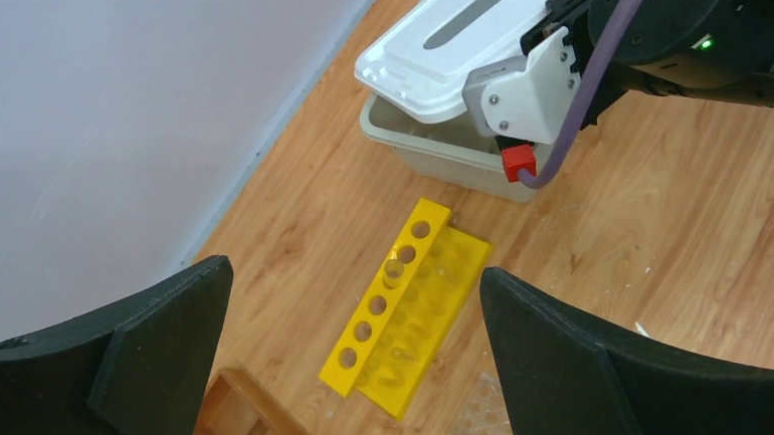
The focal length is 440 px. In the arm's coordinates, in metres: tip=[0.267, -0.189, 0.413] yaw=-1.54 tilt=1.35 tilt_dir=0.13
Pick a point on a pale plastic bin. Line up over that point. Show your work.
Pale plastic bin: at (443, 148)
Where the gripper would land: (506, 380)
Offset right in the picture ≈ -0.015 m
Offset up in the picture ≈ 0.213 m
Picture right, in the arm's axes = (cos(yaw), sin(yaw)) = (cos(-1.54), sin(-1.54)) = (0.031, -1.000)
Picture up, in the arm's axes = (-sin(yaw), cos(yaw)) = (1.000, 0.031)
Move = offset right × picture right + offset up × picture up = -0.015 × (0.031, -1.000) + 0.213 × (1.000, 0.031) = (0.213, 0.022) m
Goal = tip + move = (0.267, -0.189) + (0.213, 0.022) = (0.480, -0.167) m
Length of the move = √(0.213² + 0.022²) = 0.214 m
Already lined up (within 0.02 m)? 0.214 ≥ 0.02, so no
